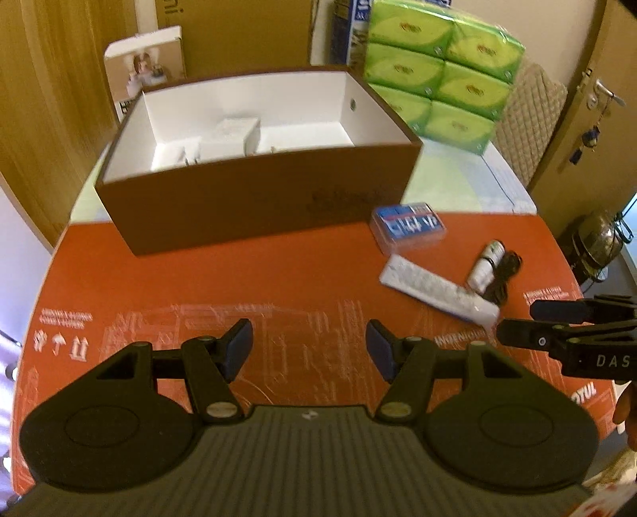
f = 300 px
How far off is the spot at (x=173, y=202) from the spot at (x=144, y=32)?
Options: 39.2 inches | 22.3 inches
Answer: 22.3 inches
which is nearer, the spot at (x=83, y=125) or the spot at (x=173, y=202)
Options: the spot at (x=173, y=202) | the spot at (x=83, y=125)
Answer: the spot at (x=173, y=202)
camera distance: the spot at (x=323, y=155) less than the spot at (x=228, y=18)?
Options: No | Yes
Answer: Yes
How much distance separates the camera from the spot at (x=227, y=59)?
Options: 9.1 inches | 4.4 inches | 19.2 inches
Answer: 19.2 inches
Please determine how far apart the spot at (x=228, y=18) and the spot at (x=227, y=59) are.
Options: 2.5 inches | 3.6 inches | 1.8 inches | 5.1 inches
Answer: 3.6 inches
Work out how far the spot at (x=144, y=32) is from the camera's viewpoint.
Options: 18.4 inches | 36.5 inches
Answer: 18.4 inches
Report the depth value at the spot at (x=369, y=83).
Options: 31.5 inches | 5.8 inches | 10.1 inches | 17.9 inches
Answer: 17.9 inches
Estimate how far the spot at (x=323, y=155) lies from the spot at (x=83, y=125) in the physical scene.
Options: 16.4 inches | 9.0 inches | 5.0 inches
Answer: 16.4 inches
